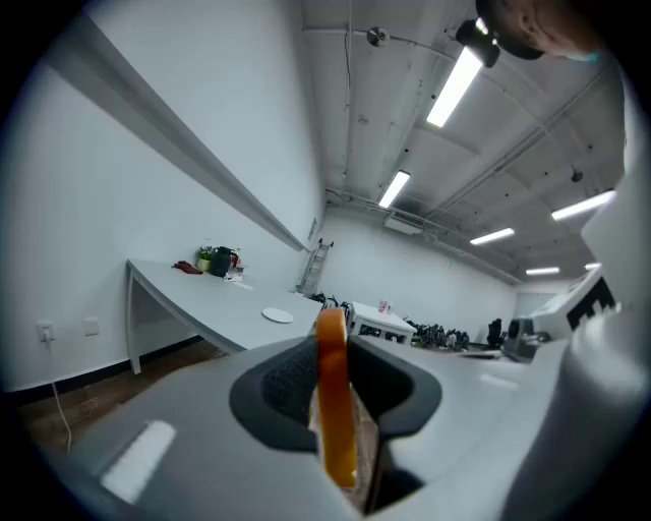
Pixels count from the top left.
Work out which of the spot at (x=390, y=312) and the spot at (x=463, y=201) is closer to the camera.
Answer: the spot at (x=390, y=312)
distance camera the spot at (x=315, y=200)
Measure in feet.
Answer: 10.0 ft
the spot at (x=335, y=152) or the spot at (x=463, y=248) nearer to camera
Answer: the spot at (x=335, y=152)
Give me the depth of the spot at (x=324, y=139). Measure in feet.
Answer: 7.0 ft
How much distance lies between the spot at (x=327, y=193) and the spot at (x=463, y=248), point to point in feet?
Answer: 13.6 ft
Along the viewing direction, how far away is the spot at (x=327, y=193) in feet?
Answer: 12.2 ft
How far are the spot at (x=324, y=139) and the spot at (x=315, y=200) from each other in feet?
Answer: 3.9 ft
